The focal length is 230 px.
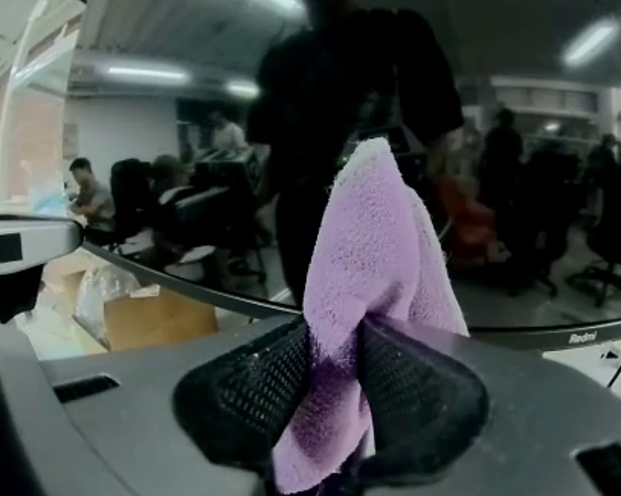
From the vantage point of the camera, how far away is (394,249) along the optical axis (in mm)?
89

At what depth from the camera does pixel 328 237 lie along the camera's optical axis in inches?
3.74

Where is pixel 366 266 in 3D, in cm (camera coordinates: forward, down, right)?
(9.3, 0.8, 2.3)

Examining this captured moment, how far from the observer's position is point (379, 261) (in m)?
0.091

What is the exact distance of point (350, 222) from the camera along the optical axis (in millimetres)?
91

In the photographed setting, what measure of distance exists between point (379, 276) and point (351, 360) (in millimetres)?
42

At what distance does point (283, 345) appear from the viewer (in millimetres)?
87

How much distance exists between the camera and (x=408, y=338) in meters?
0.076

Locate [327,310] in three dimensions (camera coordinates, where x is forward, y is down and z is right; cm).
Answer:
(9.7, 2.6, 0.7)

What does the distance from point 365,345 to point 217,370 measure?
62 millimetres

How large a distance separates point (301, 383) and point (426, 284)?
0.072 m

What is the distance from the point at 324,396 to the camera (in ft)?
0.354

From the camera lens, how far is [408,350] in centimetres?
7.1

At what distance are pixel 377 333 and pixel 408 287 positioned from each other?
0.023m

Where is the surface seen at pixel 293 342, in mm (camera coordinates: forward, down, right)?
(94, 38, -7)

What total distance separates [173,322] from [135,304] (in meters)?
0.158

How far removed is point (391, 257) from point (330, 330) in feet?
0.132

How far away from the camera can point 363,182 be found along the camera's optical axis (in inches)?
3.33
